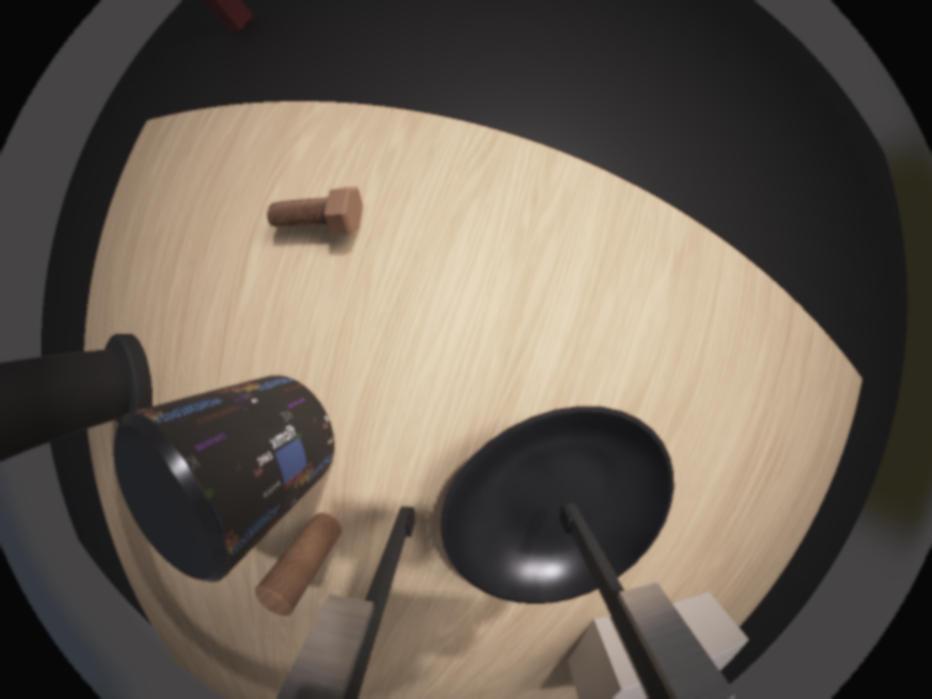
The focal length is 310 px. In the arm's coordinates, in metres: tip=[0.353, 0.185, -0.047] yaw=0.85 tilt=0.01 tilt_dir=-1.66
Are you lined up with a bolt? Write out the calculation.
Bolt: at (312, 211)
Spot straight below the gripper: (486, 493)
Offset right in the picture ≈ -0.095 m
Offset up in the picture ≈ 0.159 m
Picture right, in the arm's axes = (cos(yaw), sin(yaw)) = (cos(0.85), sin(0.85)) = (0.660, 0.751)
Picture up, in the arm's axes = (-sin(yaw), cos(yaw)) = (-0.751, 0.660)
Move = offset right × picture right + offset up × picture up = -0.095 × (0.660, 0.751) + 0.159 × (-0.751, 0.660) = (-0.182, 0.034) m
Goal = tip + move = (0.353, 0.185) + (-0.182, 0.034) = (0.171, 0.219) m
Distance to move = √((-0.182)² + 0.034²) = 0.185 m
Lined up (within 0.02 m)? 0.185 ≥ 0.02, so no
